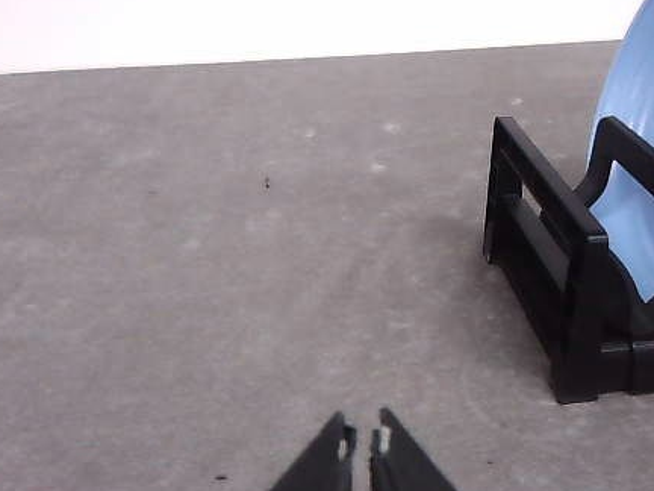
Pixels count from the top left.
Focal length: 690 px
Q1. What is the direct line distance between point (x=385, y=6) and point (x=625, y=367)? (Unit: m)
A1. It comes to 0.507 m.

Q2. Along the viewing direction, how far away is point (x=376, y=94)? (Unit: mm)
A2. Roughly 610 mm from the viewpoint.

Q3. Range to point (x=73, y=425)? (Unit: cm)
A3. Around 28.9 cm.

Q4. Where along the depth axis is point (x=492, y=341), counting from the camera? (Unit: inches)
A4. Approximately 12.4 in.

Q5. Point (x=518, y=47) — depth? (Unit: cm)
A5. It's 69.8 cm away.

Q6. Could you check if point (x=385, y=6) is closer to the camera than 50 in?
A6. Yes.

